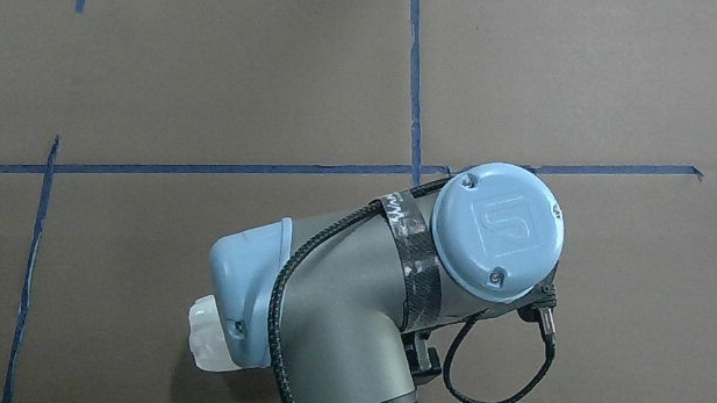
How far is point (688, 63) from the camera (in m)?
0.947
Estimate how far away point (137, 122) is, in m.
0.912
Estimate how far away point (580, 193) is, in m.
0.891
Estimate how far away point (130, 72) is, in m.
0.936
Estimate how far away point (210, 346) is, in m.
0.765
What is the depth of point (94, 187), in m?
0.889
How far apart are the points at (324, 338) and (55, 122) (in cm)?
64.3
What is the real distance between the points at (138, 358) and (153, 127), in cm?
26.8
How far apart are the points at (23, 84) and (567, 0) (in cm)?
64.3
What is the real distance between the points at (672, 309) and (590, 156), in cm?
19.2
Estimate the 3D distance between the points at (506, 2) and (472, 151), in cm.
21.0
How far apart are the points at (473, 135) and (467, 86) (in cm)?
6.5
